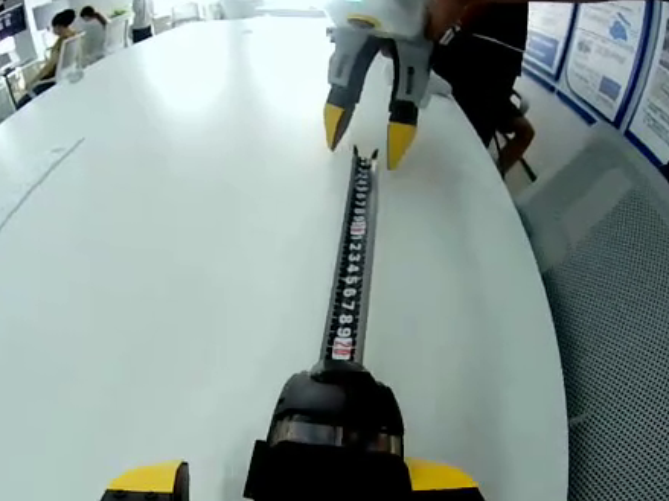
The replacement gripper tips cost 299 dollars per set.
Q: I need to know which of the blade @ [351, 264] and the case @ [326, 475] is farther from the camera.
A: The blade.
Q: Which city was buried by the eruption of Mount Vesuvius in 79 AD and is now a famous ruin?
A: Pompeii was buried by the eruption of Mount Vesuvius in 79 AD.
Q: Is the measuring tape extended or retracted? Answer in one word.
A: Extended
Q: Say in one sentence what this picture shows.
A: A tape measure lies pulled out on a white table, with yellow-tipped gripper fingers near its far end.
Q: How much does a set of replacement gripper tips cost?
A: 299 dollars
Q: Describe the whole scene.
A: A large white table with a curved edge fills most of the view, and a black tape measure is on it between robot grippers with yellow tips. People are sitting in the background, and a grey mesh chair is on the right. Framed posters or boards hang along the wall at the upper right.
Q: For this image, determine the depth of the spot at pixel [302, 258]. Roughly is fine. Don't use digits.
A: Two hundred thirty millimetres.
